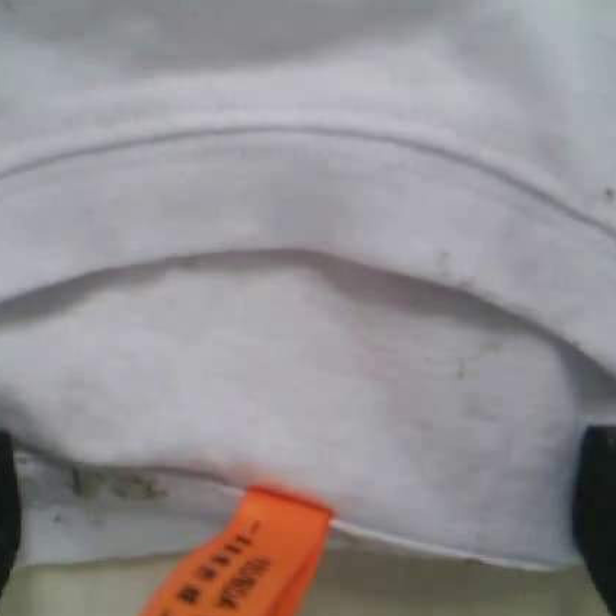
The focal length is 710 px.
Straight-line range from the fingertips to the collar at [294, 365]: 2.1 centimeters.
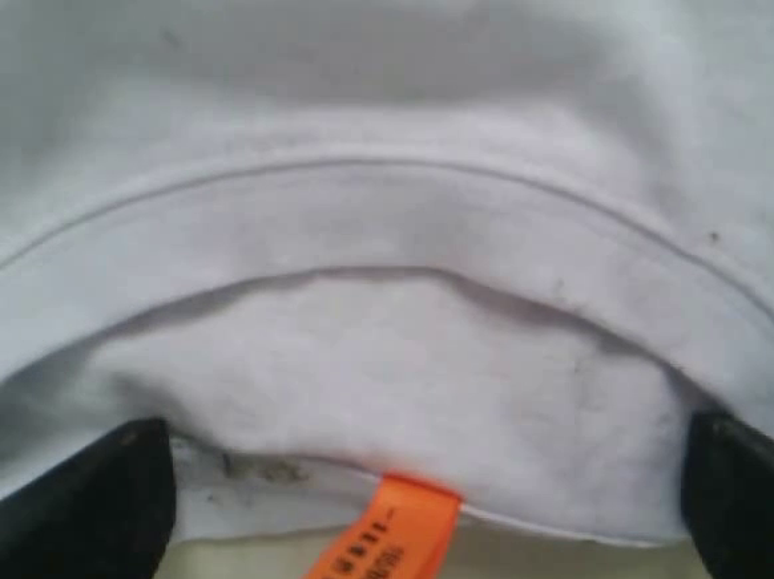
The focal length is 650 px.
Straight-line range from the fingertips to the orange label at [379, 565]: 2.8 centimeters.
